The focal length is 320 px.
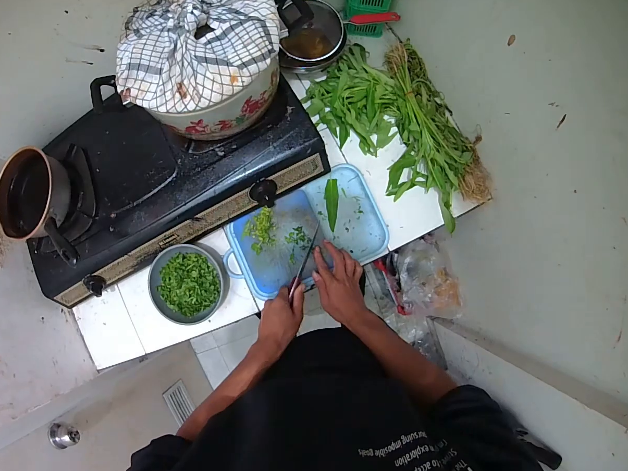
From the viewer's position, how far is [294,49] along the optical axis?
2.165ft

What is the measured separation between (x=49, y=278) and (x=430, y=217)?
0.883 meters

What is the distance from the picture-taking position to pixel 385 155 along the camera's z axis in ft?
2.281

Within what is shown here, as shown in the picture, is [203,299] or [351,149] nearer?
[203,299]

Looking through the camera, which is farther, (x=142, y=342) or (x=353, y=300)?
(x=142, y=342)

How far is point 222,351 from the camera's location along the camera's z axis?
1519 mm

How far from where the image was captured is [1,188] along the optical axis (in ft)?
1.411

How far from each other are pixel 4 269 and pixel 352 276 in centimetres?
76.4

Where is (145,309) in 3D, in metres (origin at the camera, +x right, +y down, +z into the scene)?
(-0.389, 0.176, 0.661)

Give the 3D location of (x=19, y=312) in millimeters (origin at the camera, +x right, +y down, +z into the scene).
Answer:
(-628, 173, 460)

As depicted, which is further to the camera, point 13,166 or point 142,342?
point 142,342

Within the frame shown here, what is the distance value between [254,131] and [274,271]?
0.277 meters

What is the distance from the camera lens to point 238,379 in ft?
1.542

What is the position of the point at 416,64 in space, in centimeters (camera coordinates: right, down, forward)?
(27.2, -42.1, 69.6)

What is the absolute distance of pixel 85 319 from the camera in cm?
65.2

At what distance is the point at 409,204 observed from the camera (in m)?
0.685

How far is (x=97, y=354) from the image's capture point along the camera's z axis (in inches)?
25.45

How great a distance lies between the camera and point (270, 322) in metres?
0.551

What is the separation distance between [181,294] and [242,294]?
131 millimetres

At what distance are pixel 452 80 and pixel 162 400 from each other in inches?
53.30

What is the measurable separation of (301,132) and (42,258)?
64.4 centimetres
